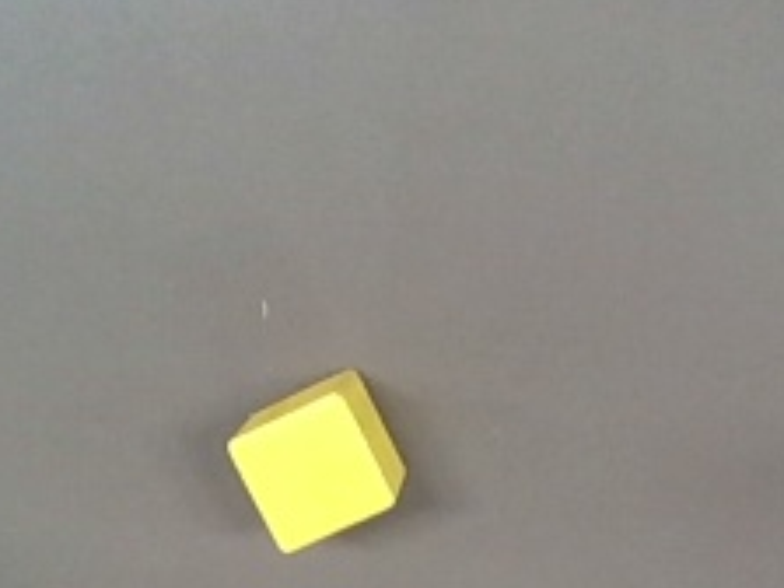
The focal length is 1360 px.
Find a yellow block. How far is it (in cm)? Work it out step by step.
Position in the image: (320, 463)
Endpoints: (250, 496), (382, 430)
Size in pixels = √((382 − 250)² + (496 − 430)²) = 148 px
Real size ≈ 5.6 cm
Distance = focal length × real size / size in pixels = 1360 × 5.6 / 148 = 51.5 cm
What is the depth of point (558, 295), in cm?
54.6
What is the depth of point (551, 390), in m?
0.556
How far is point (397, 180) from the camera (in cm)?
53.7
